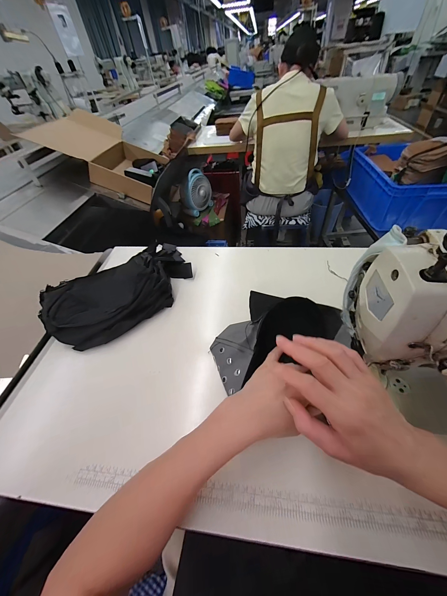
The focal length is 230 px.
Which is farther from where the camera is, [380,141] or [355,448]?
[380,141]

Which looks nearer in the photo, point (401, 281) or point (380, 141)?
point (401, 281)

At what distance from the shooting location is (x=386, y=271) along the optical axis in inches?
8.57

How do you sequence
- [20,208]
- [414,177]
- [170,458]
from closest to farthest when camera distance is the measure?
[170,458]
[20,208]
[414,177]

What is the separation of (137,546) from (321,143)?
1.642 meters

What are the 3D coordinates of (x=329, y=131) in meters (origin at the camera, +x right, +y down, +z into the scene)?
(0.524, -0.824, 1.117)

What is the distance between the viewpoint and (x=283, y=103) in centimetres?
102.7

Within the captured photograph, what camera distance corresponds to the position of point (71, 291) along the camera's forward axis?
18.61 inches

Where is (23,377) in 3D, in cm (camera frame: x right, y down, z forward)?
(-34.6, 13.9, 39.2)

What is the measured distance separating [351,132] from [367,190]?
0.538m

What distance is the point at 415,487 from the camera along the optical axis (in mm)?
196

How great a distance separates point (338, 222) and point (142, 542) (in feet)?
7.518

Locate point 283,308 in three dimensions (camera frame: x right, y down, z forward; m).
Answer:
(0.095, 0.017, 0.356)

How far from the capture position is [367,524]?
248 mm

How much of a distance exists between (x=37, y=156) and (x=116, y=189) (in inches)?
10.82

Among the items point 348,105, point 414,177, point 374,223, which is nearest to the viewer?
point 414,177

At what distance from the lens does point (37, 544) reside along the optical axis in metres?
0.467

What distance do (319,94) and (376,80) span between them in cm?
59.1

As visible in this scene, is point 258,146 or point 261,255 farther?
point 258,146

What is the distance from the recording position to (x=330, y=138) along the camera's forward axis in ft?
4.018

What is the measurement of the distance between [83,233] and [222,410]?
1469 mm

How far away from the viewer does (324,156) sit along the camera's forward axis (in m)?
1.535

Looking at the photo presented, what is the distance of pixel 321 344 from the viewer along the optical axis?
0.827 feet
